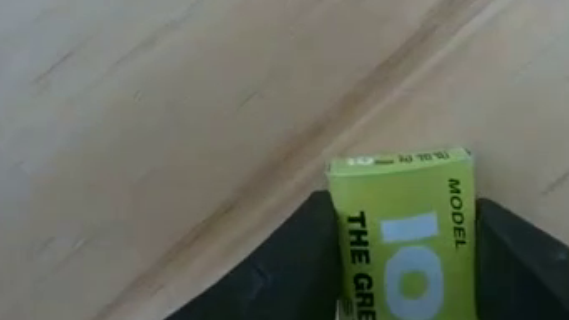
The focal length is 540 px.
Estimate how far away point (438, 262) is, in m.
0.087
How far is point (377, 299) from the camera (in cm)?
8.7
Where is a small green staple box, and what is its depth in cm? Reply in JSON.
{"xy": [404, 195], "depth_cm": 8.6}
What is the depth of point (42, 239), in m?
0.093
